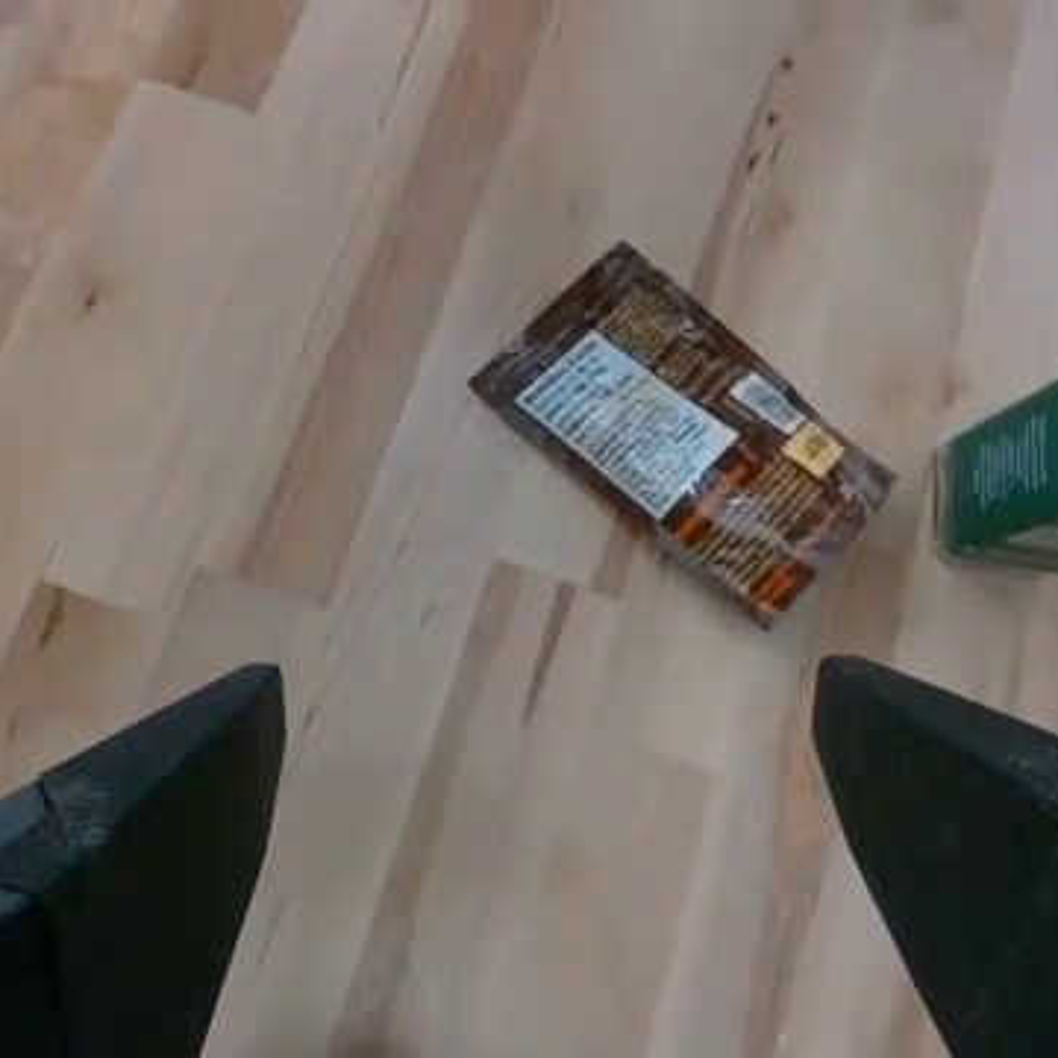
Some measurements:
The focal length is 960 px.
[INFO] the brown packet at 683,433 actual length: 126 millimeters
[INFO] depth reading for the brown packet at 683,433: 310 millimeters
